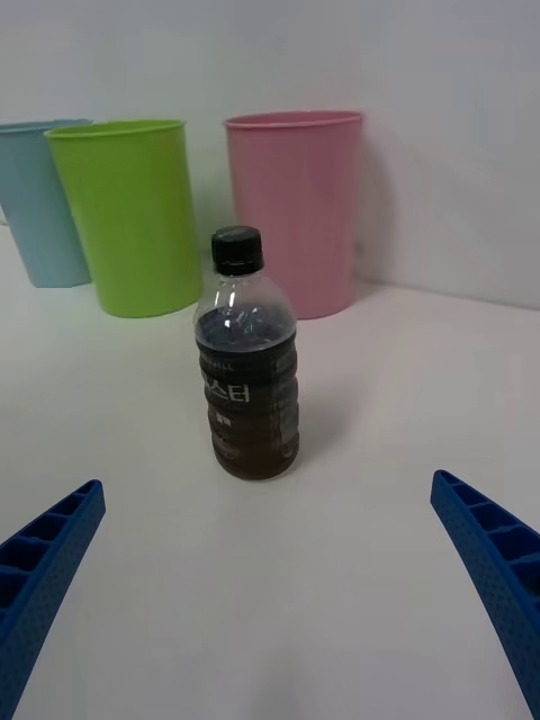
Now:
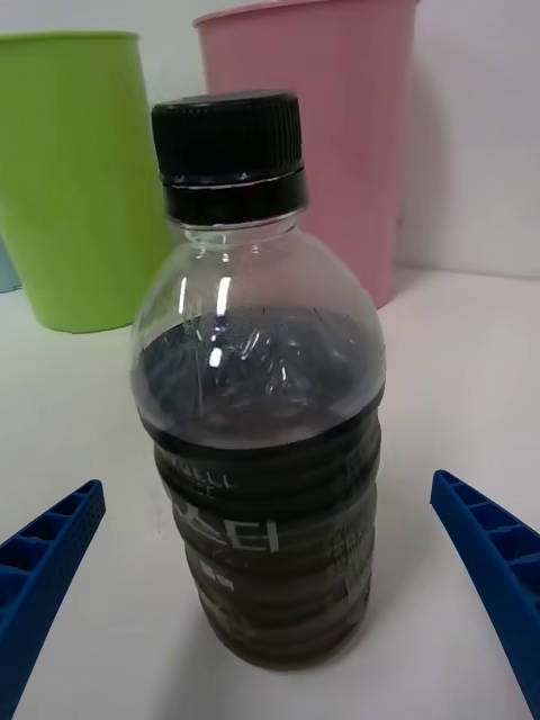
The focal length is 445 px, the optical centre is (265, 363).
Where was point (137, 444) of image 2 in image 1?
[176, 384]
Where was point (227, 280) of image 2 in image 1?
[233, 294]
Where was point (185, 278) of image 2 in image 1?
[218, 292]
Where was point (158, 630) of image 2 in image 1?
[190, 465]
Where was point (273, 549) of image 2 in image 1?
[247, 400]
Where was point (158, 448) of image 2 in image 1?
[202, 357]
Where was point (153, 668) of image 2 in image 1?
[188, 478]
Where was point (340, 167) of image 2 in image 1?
[311, 218]
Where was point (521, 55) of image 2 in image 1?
[437, 147]
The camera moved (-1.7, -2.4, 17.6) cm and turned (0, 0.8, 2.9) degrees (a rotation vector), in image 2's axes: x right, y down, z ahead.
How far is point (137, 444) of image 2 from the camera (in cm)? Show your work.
Same point in image 1: (176, 384)
Lens distortion: small
Corrected for the turn = (176, 384) rotated by (0, -0.8, -2.9) degrees = (171, 389)
Shift in y = 389 - 444 = -55 px
Pixels from centre = 389 - 363 = 26 px
Depth = (focal length · move down - pixels from centre · move ahead) / shift = (445 · (-2.4) - 26 · 17.6) / (-55) = (-1068 - 457.6) / (-55) = -1525.6 / (-55) = 27.7 cm
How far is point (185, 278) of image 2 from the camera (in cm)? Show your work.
Same point in image 1: (218, 292)
Lens distortion: small
Corrected for the turn = (218, 292) rotated by (0, -0.8, -2.9) degrees = (208, 295)
Shift in x = 208 - 185 = 23 px
Pixels from centre = 208 - 265 = -57 px
Depth = (focal length · move right - pixels from centre · move ahead) / shift = (445 · (-1.7) - (-57) · 17.6) / 23 = (-756.5 - (-1003.2)) / 23 = 246.7 / 23 = 10.7 cm
